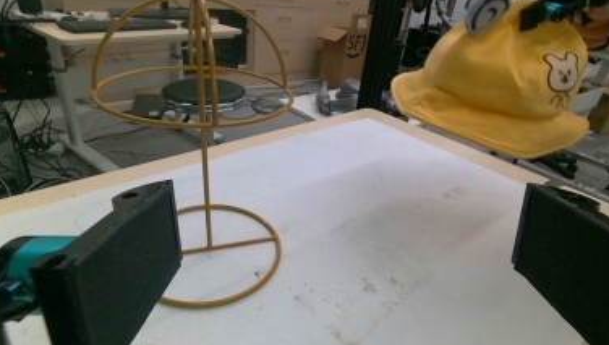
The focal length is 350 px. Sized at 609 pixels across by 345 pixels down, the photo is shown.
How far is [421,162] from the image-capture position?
0.643 metres

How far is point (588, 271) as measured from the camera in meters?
0.070

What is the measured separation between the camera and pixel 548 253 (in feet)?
0.267

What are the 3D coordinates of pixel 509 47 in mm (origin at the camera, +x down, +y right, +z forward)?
(-117, 193, 326)

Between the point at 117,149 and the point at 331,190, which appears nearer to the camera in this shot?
the point at 331,190

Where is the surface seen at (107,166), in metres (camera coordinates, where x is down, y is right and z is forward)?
(-0.029, -0.888, 1.599)

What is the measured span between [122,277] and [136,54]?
6.906ft

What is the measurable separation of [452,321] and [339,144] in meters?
0.395

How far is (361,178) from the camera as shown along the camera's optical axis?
56.7cm

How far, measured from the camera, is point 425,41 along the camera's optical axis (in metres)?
3.598

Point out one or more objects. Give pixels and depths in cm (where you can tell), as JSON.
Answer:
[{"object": "stand", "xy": [203, 144]}, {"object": "hat", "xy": [504, 73], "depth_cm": 31.9}]

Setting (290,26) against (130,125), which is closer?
(130,125)

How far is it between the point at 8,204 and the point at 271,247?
32.3 cm

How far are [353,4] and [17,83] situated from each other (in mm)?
2656

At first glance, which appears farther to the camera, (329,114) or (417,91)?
(329,114)

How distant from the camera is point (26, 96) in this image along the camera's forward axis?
2.175m

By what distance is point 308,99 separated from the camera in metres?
2.779

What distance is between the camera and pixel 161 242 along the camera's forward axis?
8.0 centimetres
